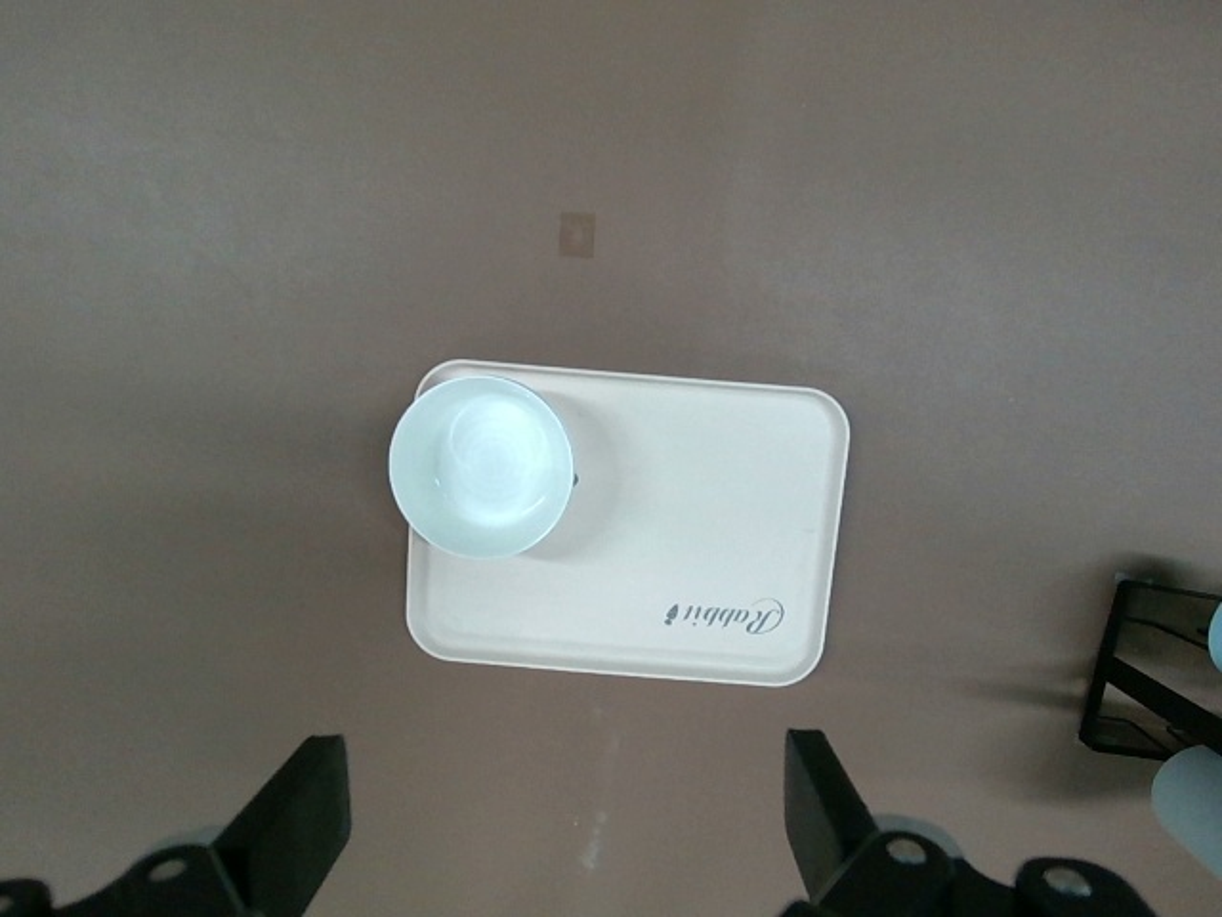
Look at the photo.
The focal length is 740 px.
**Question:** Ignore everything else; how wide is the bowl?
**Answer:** About 12.1 cm.

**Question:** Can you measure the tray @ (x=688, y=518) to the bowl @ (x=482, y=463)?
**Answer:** About 15.3 cm.

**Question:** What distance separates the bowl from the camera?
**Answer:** About 51.9 cm.

